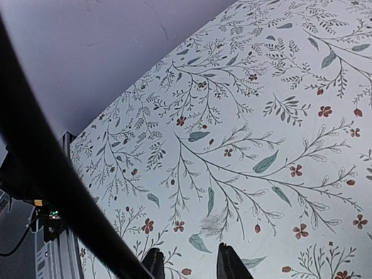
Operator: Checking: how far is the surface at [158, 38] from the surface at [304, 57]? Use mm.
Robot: It comes to 393 millimetres.
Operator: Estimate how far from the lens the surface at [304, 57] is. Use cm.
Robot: Maybe 30.2 centimetres.
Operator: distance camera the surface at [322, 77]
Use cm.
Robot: Somewhere near 26.7 centimetres.
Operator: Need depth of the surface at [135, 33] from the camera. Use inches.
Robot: That's 21.7 inches.
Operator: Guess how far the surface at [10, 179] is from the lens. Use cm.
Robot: The depth is 33.3 centimetres.
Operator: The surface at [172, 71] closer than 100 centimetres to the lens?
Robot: yes
